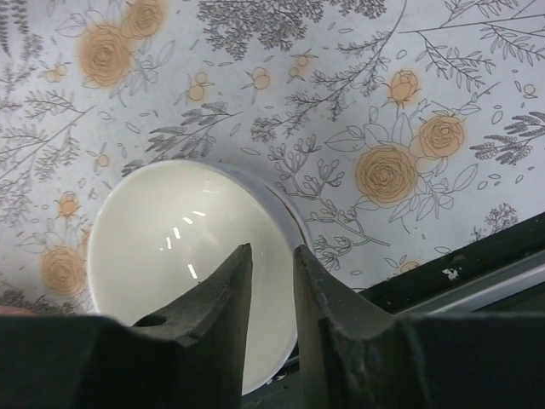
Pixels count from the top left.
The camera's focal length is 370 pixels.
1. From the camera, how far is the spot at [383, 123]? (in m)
It's about 0.238 metres away.
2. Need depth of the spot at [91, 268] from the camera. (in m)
Approximately 0.190 metres.
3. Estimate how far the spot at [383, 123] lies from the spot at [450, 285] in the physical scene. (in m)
Estimated: 0.117 metres.
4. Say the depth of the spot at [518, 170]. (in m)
The depth is 0.225 metres.
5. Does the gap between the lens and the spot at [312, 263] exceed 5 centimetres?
yep
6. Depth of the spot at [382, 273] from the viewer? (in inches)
The spot at [382, 273] sits about 9.7 inches away.
